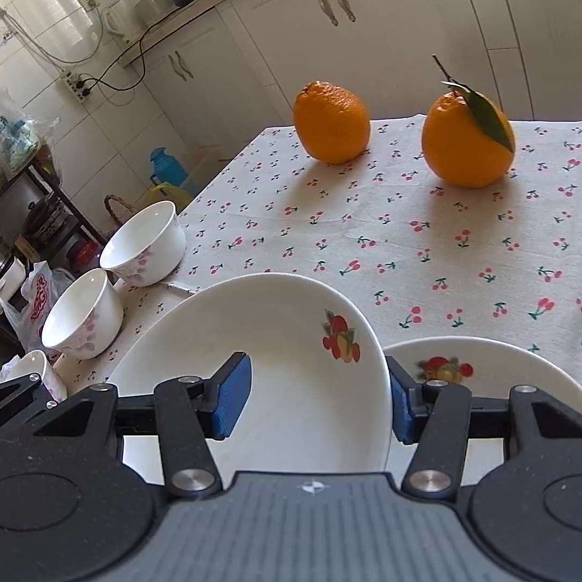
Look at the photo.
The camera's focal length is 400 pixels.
Suppose you trimmed away the right half of the picture. Would most of the deeper bowl @ [82, 337] remain?
Yes
If you kept only the pixel columns with index above width / 2, would the deeper bowl @ [82, 337] still be visible?
No
